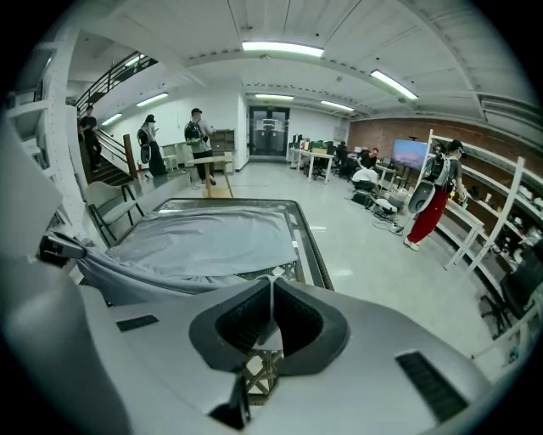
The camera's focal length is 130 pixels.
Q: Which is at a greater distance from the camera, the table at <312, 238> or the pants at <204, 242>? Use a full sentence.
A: Of the table at <312, 238> and the pants at <204, 242>, the more remote from the camera is the table.
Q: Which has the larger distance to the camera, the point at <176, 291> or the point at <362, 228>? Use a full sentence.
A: Out of the point at <176, 291> and the point at <362, 228>, the one further from the camera is the point at <362, 228>.
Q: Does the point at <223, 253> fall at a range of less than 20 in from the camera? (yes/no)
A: yes
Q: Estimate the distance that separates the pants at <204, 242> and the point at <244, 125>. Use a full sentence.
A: Between the pants at <204, 242> and the point at <244, 125>, the distance is 198.4 in.
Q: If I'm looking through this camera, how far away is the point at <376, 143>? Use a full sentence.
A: The distance from the camera to the point at <376, 143> is 140.3 in.
